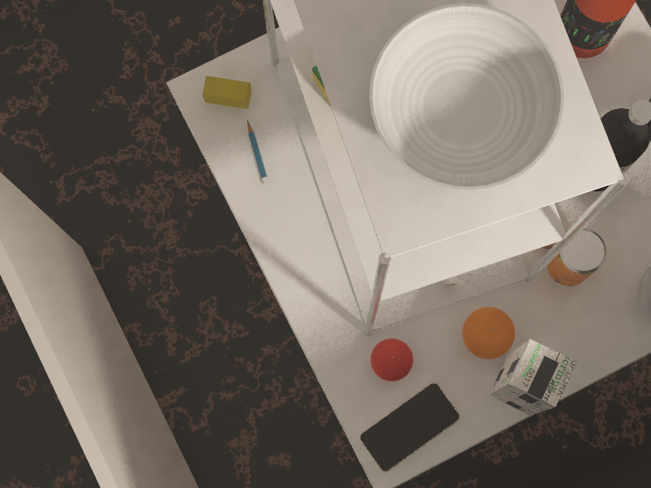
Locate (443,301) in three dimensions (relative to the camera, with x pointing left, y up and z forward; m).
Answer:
(-0.178, -0.086, 1.886)

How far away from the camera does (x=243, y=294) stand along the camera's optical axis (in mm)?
2635

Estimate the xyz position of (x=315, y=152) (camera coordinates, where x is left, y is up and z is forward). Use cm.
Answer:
(1.6, 14.1, 193.1)

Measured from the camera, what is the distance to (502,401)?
186.0cm

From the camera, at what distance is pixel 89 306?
7.492 feet

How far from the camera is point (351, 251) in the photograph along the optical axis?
190.1 cm

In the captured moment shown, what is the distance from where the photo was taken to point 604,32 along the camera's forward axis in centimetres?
185.0

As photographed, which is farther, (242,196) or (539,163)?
(242,196)

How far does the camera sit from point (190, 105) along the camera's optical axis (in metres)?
1.953

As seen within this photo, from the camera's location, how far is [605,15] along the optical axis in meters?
1.783

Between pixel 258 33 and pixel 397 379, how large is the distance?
1.147 meters

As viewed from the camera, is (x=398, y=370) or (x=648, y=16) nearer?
(x=398, y=370)

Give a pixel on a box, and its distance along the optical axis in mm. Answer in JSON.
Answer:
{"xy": [532, 378], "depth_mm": 1651}

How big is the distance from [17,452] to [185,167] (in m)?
0.687

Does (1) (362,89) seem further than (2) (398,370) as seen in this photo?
No

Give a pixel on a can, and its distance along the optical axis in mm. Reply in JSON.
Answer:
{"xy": [578, 259], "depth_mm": 1780}

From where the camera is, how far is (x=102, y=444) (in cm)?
167.4

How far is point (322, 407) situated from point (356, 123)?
1.382 m

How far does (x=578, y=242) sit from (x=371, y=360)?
344 mm
